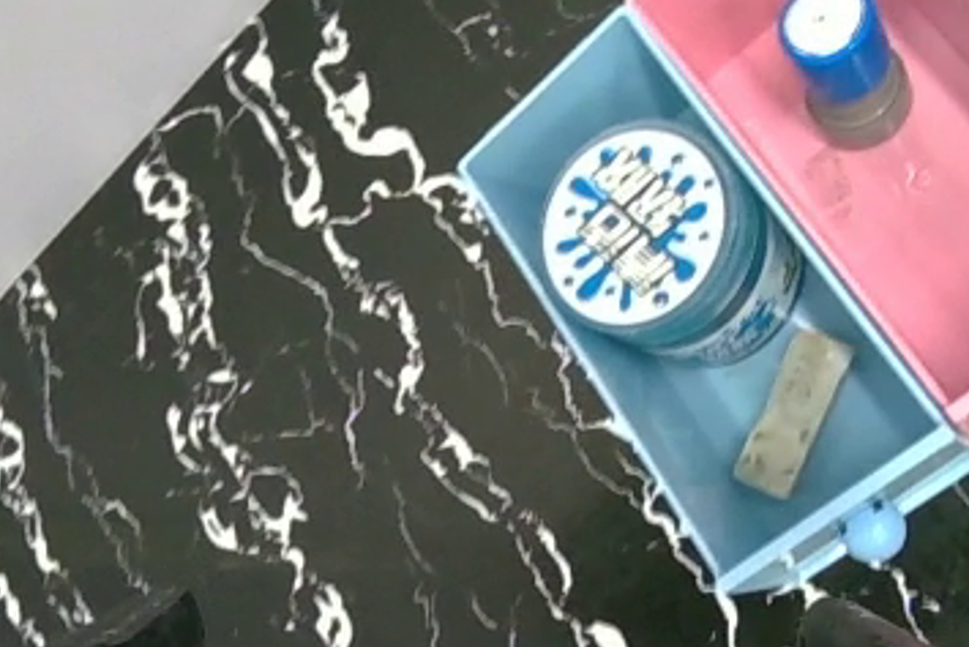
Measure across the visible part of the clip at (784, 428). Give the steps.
Real size ≈ 5.5 cm
Edges: (756, 490), (827, 336)
Apparent size = √((827 − 756)² + (490 − 336)²) = 170 px
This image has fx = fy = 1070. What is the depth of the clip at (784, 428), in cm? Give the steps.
Depth = focal length × real size ÷ apparent size = 1070 × 5.5 ÷ 170 = 34.6 cm
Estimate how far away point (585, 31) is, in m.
0.416
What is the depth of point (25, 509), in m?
0.537
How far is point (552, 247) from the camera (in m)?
0.329
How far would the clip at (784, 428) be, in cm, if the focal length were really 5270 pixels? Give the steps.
Depth = focal length × real size ÷ apparent size = 5270 × 5.5 ÷ 170 = 170.5 cm
